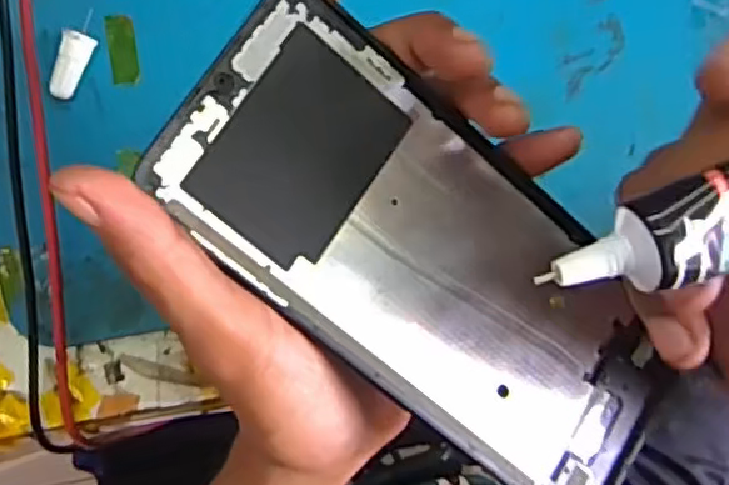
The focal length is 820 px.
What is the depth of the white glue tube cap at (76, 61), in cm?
28.1
